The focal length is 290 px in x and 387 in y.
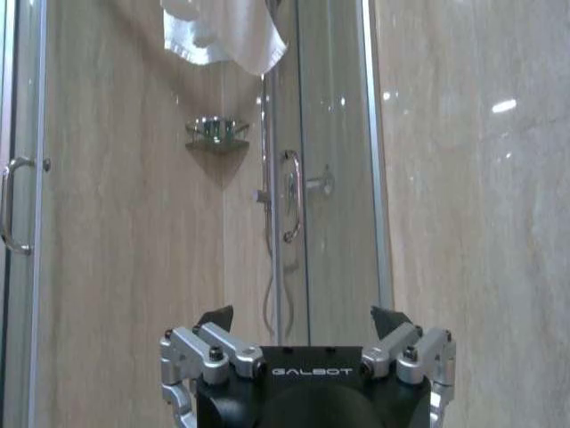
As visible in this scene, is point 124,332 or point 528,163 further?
point 124,332

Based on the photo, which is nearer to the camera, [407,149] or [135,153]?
[407,149]

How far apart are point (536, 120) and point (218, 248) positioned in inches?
50.27

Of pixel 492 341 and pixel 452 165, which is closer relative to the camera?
pixel 492 341

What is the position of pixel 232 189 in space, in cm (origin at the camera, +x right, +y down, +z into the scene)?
(-29.5, -10.9, 149.2)

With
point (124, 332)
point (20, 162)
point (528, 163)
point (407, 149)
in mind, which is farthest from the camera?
point (124, 332)

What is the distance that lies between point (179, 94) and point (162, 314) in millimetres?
778

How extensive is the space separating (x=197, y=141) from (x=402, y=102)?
3.120 feet

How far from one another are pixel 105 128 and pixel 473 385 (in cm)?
141.9

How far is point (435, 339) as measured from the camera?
6.29 inches

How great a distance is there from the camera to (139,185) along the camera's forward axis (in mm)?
1233

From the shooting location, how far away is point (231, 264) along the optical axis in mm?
1456

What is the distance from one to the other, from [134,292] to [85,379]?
0.271 metres

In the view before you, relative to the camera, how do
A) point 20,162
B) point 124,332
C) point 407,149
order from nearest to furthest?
1. point 20,162
2. point 407,149
3. point 124,332

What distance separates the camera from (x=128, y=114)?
4.023 ft

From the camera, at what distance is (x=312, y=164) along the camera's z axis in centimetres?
117.0

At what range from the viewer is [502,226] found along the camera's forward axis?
0.742 m

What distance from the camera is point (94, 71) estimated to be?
114.7 cm

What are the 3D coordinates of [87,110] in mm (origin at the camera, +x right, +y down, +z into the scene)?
(-783, -312, 1116)

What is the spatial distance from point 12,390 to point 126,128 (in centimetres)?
80.5

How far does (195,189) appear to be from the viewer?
142.5cm

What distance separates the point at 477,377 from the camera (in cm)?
76.3

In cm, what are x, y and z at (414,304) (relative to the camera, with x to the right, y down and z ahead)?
(37.9, 19.7, 87.8)
